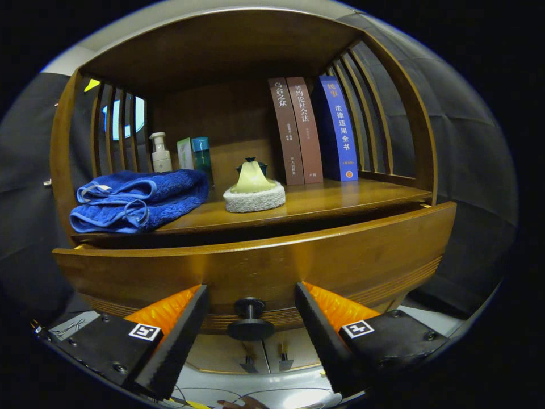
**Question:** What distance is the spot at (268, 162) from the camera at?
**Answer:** I'd say 19.7 inches.

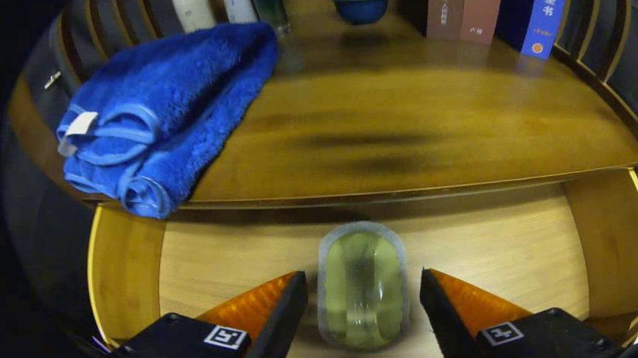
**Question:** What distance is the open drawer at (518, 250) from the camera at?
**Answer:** I'd say 6.4 inches.

